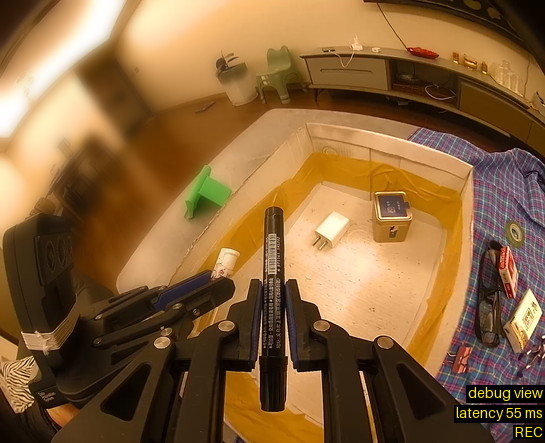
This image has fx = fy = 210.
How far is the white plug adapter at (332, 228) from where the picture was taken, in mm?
Approximately 270 mm.

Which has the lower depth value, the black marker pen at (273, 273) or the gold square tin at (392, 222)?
The black marker pen.

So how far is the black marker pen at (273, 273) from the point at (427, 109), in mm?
Approximately 1762 mm.

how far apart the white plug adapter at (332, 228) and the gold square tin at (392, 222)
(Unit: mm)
Approximately 81 mm.

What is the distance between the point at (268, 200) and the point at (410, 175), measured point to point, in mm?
Approximately 182 mm.

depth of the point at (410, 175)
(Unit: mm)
Approximately 208 mm.

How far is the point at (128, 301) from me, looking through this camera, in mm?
Approximately 133 mm.

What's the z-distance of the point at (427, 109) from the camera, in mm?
Approximately 1049 mm.

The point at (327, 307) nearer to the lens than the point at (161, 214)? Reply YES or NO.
YES.

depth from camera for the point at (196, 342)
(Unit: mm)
Approximately 71 mm.

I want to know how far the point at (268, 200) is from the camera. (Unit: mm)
Approximately 259 mm.

